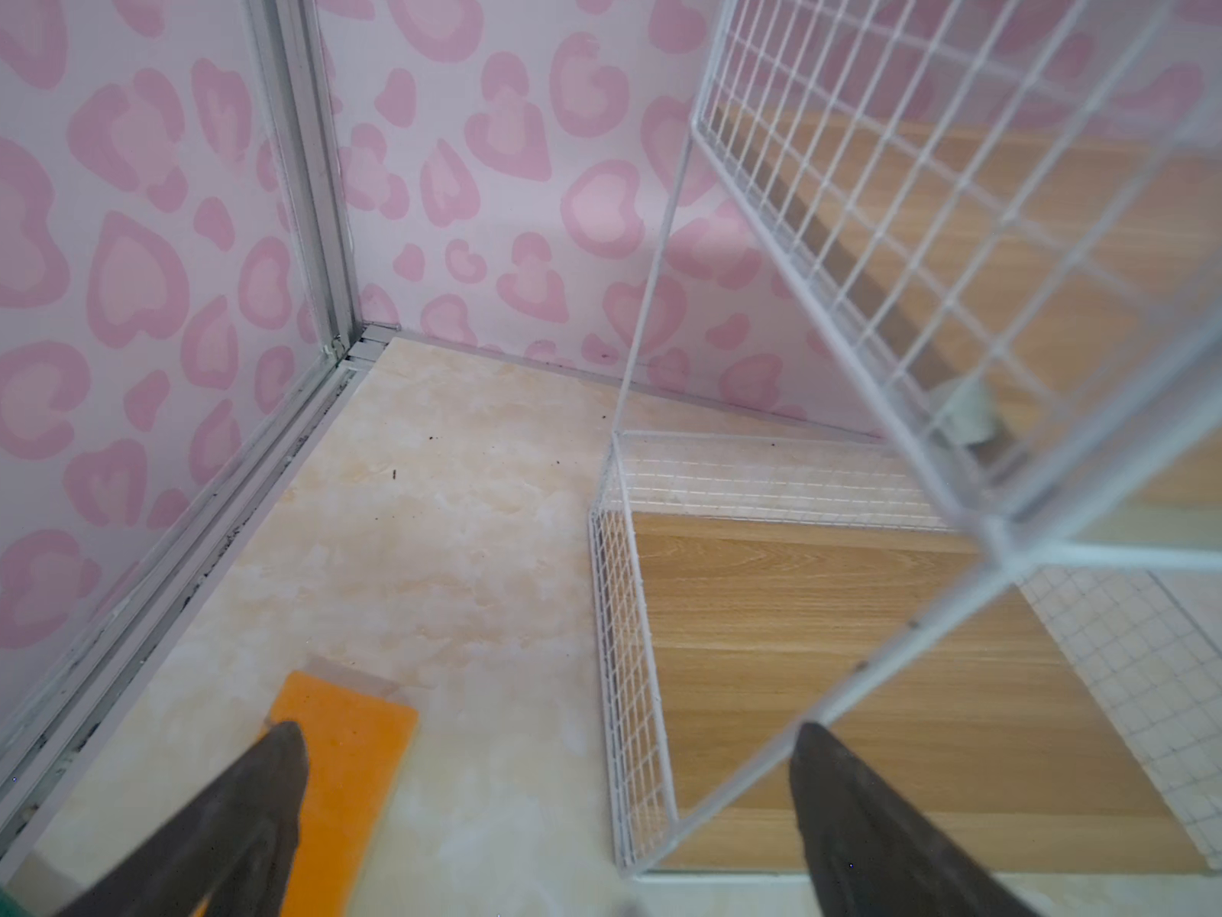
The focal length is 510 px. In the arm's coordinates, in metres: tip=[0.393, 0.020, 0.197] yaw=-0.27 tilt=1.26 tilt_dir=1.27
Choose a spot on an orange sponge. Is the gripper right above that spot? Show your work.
Orange sponge: pixel (357, 727)
Spot straight below the gripper: (493, 910)
Error right in the image ≈ -0.071 m
Error up in the image ≈ 0.062 m
Image right, in the arm's axes = (cos(yaw), sin(yaw)) = (cos(-0.27), sin(-0.27)) = (0.964, -0.267)
Image up, in the arm's axes = (-sin(yaw), cos(yaw)) = (0.267, 0.964)
Move = error right · image right + error up · image up = -0.071 · (0.964, -0.267) + 0.062 · (0.267, 0.964) = (-0.052, 0.079) m
New position = tip + move = (0.393, 0.020) + (-0.052, 0.079) = (0.341, 0.099) m
Length of the move = √((-0.052)² + 0.079²) = 0.095 m
Lined up (within 0.02 m)? 0.095 ≥ 0.02, so no
